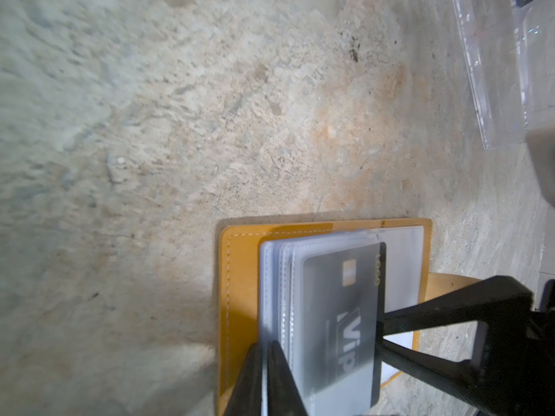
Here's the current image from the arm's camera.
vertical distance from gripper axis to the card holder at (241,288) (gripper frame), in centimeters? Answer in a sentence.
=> Viewed through the wrist-mounted camera, the card holder at (241,288) is displaced vertically from the gripper's boresight by 2.6 cm up.
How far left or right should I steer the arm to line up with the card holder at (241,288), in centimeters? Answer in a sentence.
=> In the left-right direction, the card holder at (241,288) is displaced from the claw by 0.9 cm left.
